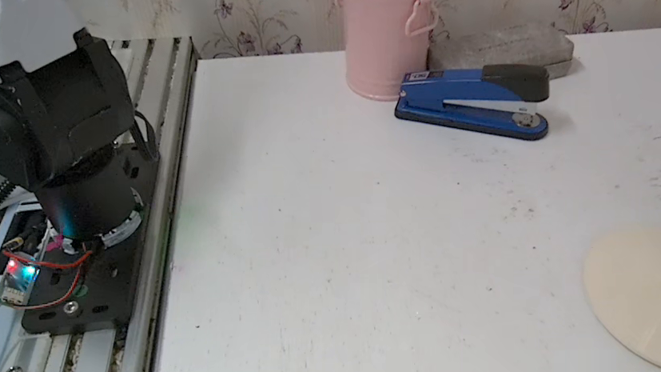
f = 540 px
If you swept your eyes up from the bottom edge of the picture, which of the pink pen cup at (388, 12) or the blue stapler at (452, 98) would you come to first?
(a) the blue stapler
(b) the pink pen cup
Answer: a
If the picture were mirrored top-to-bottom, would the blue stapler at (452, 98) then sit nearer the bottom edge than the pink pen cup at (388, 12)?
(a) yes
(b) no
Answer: b
